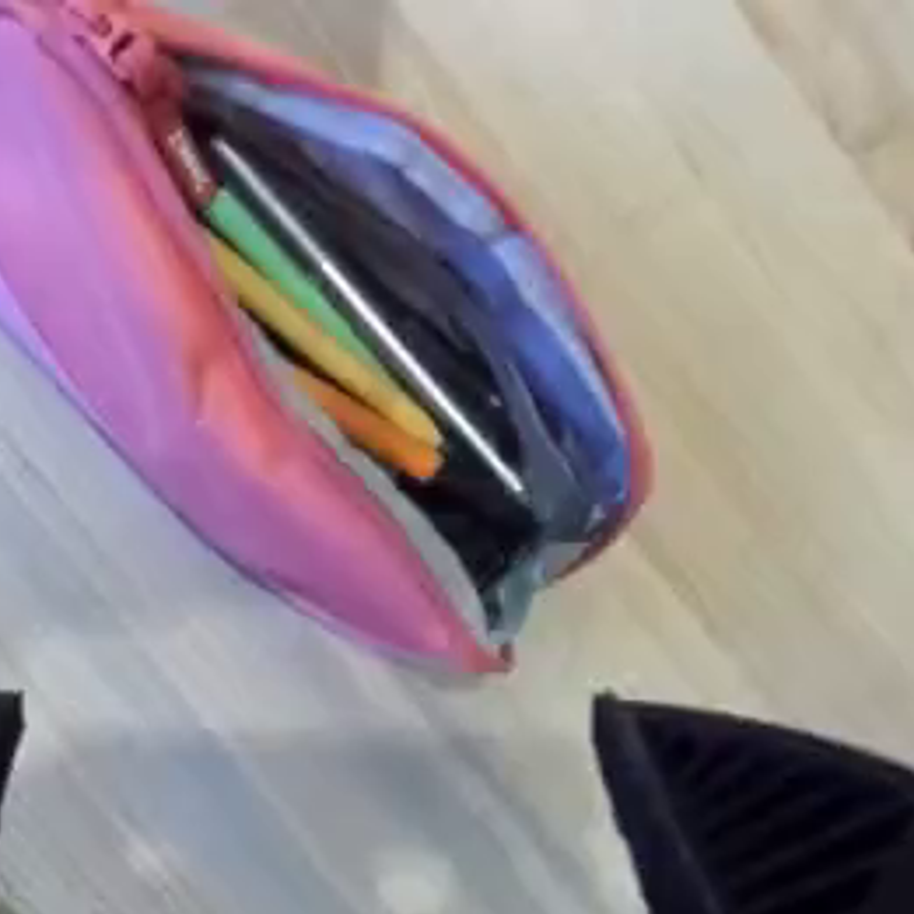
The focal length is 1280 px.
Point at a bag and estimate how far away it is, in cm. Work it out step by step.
Position in the image: (124, 334)
Opposite edges: (116, 451), (435, 131)
Size in pixels = sqrt((435 - 116)**2 + (451 - 131)**2) = 452 px
Actual size ~ 12.2 cm
Depth = focal length * actual size / size in pixels = 1280 * 12.2 / 452 = 34.5 cm
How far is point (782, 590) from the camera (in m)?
0.421
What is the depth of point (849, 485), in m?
0.424
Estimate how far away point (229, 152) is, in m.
0.334
